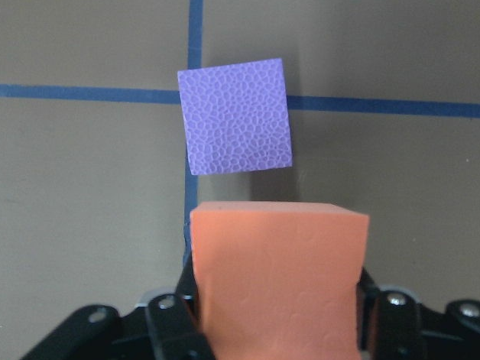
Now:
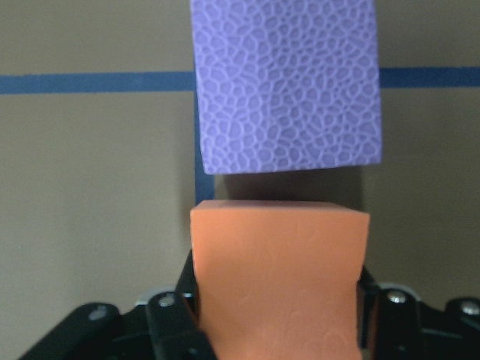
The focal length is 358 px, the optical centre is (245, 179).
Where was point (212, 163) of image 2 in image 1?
moved
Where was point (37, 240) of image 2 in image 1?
[108, 230]
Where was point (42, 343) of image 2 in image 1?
on the gripper
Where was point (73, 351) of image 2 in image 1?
on the gripper
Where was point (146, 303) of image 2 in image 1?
on the gripper
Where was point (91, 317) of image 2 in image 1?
on the gripper
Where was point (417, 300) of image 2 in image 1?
on the gripper
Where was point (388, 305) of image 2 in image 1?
on the gripper
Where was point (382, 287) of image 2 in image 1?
on the gripper
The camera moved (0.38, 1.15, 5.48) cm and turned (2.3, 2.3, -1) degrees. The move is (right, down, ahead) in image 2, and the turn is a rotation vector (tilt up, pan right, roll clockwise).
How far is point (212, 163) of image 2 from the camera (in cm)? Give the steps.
In image 1: it moved, so can't triangulate
Estimated depth ≈ 11.8 cm
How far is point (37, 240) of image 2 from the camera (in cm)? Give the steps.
In image 1: (108, 230)
Lens distortion: small
Without the rotation = (108, 230) rotated by (-2.3, -2.3, 1) degrees = (89, 243)
Disparity in x = 89 - 37 = 52 px
Pixels from centre = 89 - 245 = -156 px
Depth = (focal length · move right - pixels from centre · move ahead) / disparity = (358 · 0.38 - (-156) · 5.48) / 52 = (136.04 - (-854.88)) / 52 = 990.92 / 52 = 19.1 cm
